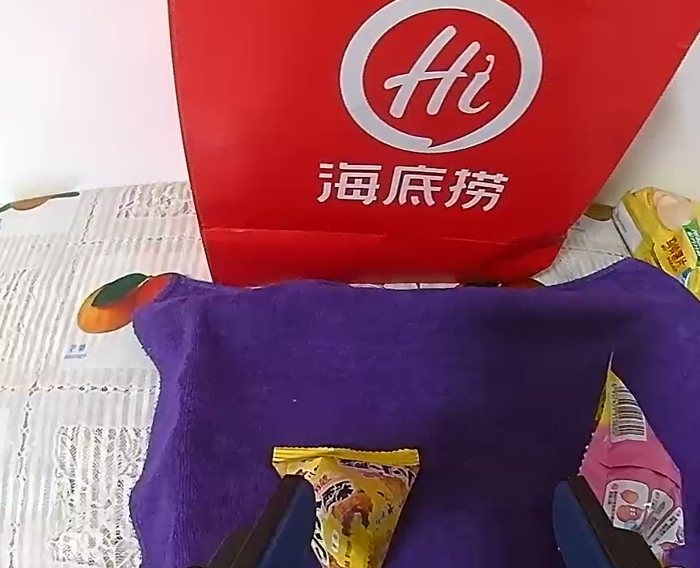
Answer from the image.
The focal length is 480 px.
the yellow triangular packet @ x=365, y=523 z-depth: 16 cm
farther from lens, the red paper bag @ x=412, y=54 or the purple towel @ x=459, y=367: the purple towel
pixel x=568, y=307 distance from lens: 27 cm
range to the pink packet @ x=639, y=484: 16 cm
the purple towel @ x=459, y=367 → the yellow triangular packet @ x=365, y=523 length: 12 cm
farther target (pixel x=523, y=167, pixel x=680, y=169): pixel x=680, y=169
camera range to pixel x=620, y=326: 27 cm
